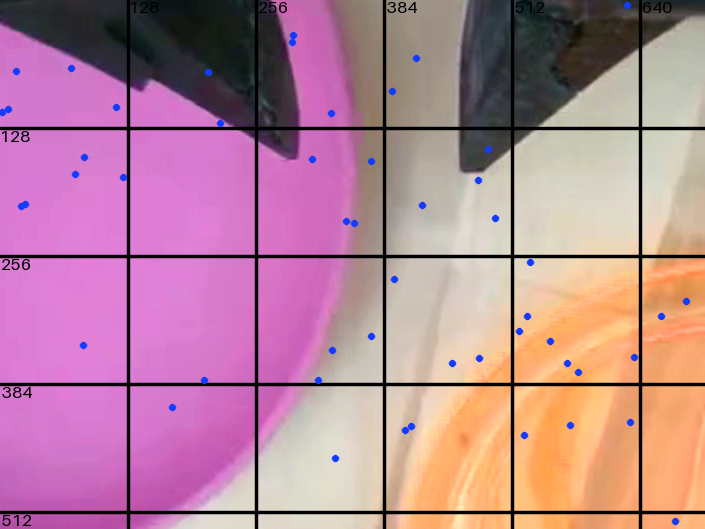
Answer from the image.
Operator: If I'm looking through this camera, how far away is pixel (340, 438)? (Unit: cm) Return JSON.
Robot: {"result_cm": 16.8}
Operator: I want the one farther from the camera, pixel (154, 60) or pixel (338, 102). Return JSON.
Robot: {"result": "pixel (338, 102)"}
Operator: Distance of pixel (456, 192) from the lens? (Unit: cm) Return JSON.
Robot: {"result_cm": 14.9}
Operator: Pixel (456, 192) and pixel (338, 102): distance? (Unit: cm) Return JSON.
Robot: {"result_cm": 3.3}
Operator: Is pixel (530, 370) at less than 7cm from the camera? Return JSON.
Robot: {"result": false}
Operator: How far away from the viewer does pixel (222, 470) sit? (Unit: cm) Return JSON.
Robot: {"result_cm": 15.6}
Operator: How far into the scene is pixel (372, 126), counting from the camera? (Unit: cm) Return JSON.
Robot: {"result_cm": 15.1}
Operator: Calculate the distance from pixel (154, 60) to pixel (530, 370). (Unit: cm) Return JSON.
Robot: {"result_cm": 11.2}
